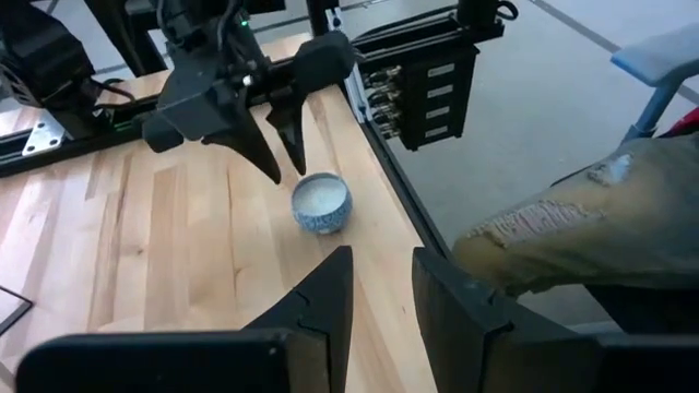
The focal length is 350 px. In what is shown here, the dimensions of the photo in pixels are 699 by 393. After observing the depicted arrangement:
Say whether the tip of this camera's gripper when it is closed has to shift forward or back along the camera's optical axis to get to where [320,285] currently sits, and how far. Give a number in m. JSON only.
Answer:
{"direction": "back", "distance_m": 0.032}

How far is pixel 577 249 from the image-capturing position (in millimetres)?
563

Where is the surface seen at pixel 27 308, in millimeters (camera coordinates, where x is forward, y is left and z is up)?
(348, 323, -108)

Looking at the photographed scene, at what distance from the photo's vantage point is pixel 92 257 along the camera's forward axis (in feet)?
1.251

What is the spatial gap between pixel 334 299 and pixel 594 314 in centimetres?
121.0

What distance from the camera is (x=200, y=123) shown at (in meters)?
0.240

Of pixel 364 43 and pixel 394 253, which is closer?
pixel 394 253

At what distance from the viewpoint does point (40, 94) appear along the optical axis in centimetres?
42.0

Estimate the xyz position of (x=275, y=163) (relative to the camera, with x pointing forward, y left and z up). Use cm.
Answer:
(34.4, 7.5, 3.6)

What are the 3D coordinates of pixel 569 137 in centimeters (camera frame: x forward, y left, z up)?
(153.9, -95.2, 27.6)

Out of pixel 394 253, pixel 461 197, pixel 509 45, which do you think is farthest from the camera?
pixel 509 45

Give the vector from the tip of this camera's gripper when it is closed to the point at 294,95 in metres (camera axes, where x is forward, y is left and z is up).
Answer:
(0.174, 0.057, 0.103)

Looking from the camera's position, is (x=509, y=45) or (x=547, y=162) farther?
(x=509, y=45)

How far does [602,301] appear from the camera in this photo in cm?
62.5

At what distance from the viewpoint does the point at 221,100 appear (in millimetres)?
228

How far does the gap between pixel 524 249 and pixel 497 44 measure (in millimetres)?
1861

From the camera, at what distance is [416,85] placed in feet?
1.868

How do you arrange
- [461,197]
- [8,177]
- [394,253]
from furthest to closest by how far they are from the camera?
[461,197]
[8,177]
[394,253]

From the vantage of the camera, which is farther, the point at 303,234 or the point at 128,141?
the point at 128,141

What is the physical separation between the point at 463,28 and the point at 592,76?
5.413ft

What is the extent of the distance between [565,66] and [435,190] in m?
1.122

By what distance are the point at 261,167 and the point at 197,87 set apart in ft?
0.383

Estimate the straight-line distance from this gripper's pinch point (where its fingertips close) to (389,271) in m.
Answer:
0.226

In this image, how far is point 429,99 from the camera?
596 millimetres

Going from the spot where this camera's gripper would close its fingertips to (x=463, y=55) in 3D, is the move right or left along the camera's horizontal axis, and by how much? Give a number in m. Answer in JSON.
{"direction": "right", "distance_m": 0.165}

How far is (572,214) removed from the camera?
569 mm

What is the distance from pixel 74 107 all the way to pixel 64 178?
95mm
